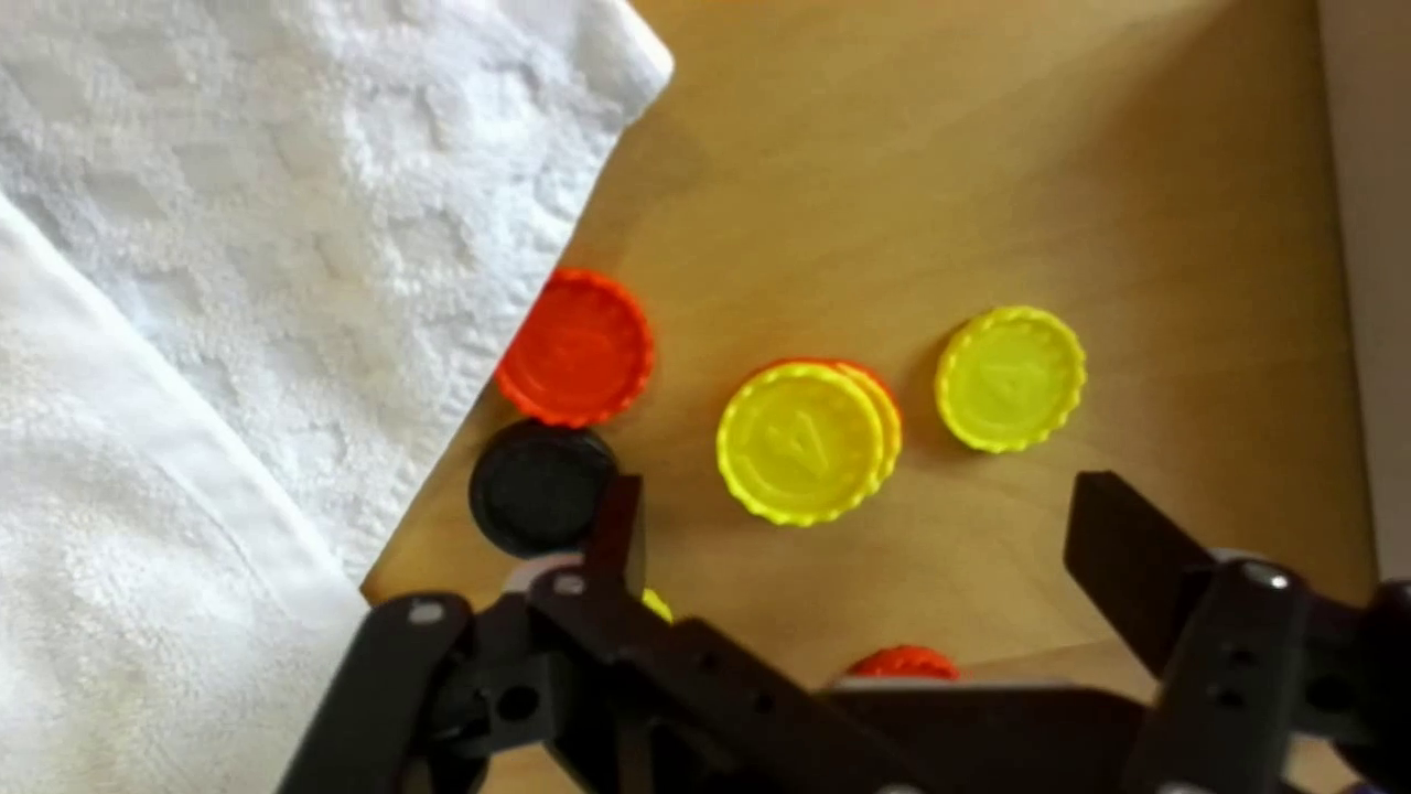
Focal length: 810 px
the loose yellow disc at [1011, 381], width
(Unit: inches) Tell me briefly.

Roughly 1.3 inches.

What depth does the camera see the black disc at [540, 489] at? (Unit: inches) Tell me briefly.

6.6 inches or so.

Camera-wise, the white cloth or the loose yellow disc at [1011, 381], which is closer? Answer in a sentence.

I'd say the white cloth.

